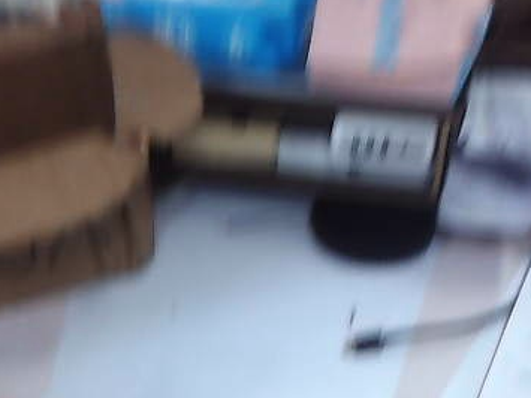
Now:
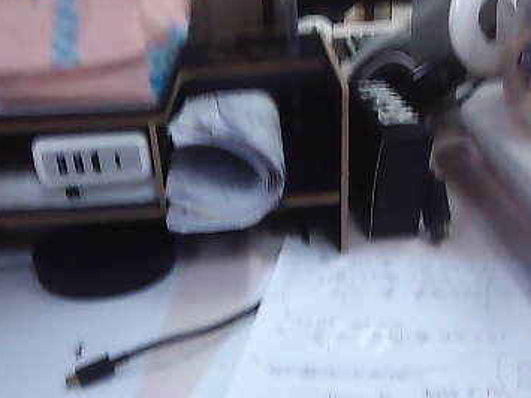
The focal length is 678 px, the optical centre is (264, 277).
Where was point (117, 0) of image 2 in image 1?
[439, 4]
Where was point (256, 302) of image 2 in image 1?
[510, 300]
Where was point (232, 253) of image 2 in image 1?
[486, 239]
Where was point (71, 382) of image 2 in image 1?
[347, 350]
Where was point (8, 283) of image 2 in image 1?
[287, 232]
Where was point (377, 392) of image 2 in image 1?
out of view
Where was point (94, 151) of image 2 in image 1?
[386, 138]
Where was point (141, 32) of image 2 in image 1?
[457, 40]
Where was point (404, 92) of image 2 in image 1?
out of view
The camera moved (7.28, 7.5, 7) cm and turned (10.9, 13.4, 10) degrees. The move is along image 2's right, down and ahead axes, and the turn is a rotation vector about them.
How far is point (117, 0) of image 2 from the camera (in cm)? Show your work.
Match in image 1: (439, 4)
Lens distortion: small
With the camera's turn undone = (439, 4) rotated by (-10.9, -13.4, -10) degrees = (237, 139)
Disparity in y = 139 - 0 = 139 px
Pixels from centre = 139 - 277 = -138 px
Depth = (focal length * move down - pixels from centre * move ahead) / disparity = (678 * 7.5 - (-138) * 7) / 139 = (5085 - (-966)) / 139 = 6051 / 139 = 43.5 cm
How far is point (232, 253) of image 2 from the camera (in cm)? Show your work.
Match in image 1: (486, 239)
Lens distortion: small
With the camera's turn undone = (486, 239) rotated by (-10.9, -13.4, -10) degrees = (322, 344)
Disparity in y = 344 - 253 = 91 px
Pixels from centre = 344 - 277 = 67 px
Depth = (focal length * move down - pixels from centre * move ahead) / disparity = (678 * 7.5 - 67 * 7) / 91 = (5085 - 469) / 91 = 4616 / 91 = 50.7 cm
